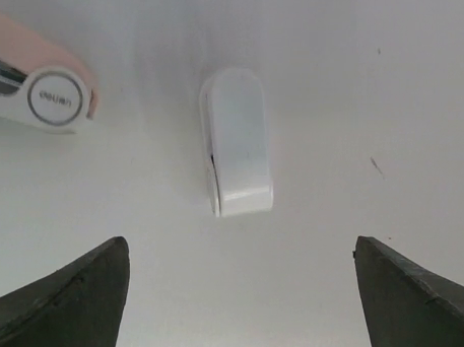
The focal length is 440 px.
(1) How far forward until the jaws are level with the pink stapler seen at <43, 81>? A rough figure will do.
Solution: 6 cm
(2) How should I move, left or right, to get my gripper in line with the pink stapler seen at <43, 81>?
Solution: Left
